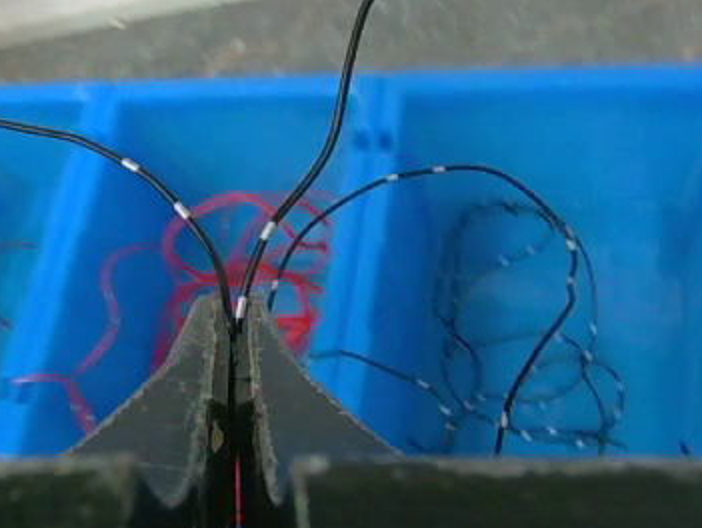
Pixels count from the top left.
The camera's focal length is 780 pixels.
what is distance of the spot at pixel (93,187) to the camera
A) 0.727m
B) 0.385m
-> B
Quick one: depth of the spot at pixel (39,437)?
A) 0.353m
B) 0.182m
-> A
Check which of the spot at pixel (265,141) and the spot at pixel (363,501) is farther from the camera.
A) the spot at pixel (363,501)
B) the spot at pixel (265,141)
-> B
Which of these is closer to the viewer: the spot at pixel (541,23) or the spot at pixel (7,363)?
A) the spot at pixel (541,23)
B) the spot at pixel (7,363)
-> B
